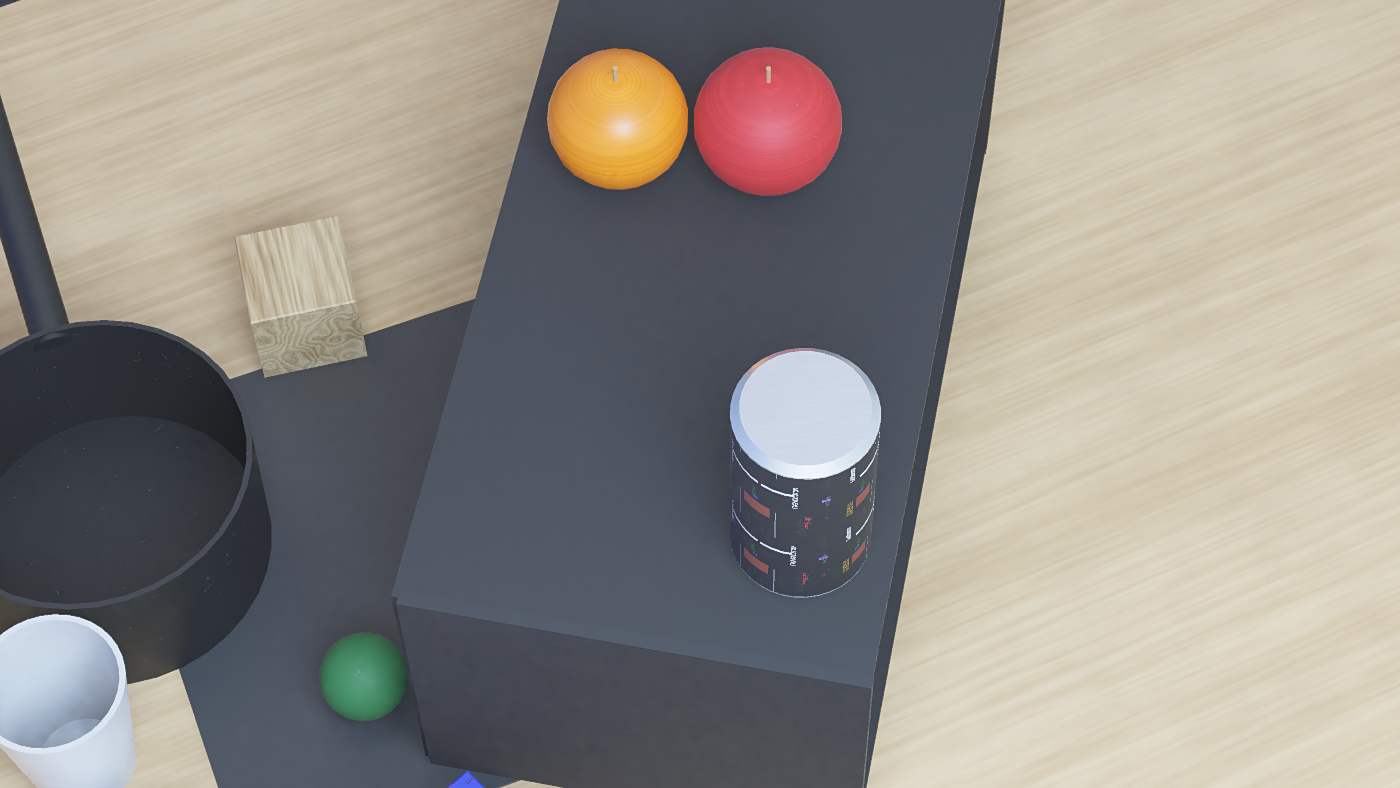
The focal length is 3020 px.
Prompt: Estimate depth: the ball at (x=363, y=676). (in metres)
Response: 1.54 metres

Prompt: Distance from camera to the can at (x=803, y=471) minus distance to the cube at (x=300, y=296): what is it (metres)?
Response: -0.34 metres

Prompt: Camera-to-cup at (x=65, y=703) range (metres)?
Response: 1.56 metres

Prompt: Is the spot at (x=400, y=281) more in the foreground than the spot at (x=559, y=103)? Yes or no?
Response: no

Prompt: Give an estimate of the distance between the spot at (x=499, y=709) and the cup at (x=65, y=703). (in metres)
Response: 0.24 metres

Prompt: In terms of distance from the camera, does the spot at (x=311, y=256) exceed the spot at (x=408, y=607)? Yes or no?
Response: yes

